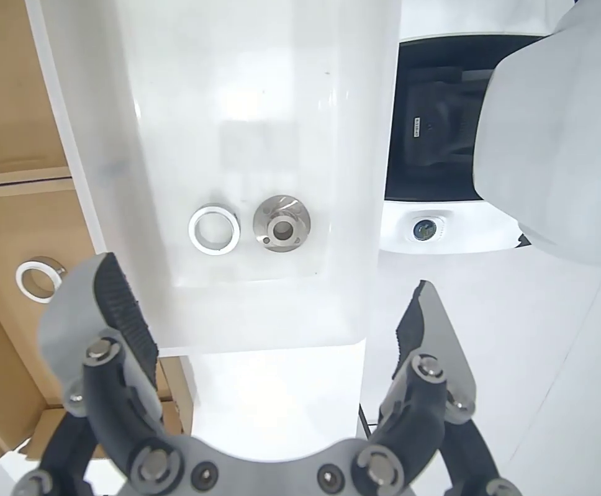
(1) How far does the camera sit from the flanged hub seen at (283, 225) (centimeters)?
Solution: 28.2 centimeters
(2) If you measured straight from the surface at (505, 460) to the flanged hub seen at (283, 225) with a ruler, what would you get (centimeters)?
Solution: 246.1 centimeters
(3) camera to the surface at (505, 460) distance pls
Answer in centimeters.
Solution: 183.5 centimeters
(4) what's the gap in depth from the surface at (220, 67) to the surface at (527, 35)
Answer in centimeters.
Solution: 32.0 centimeters
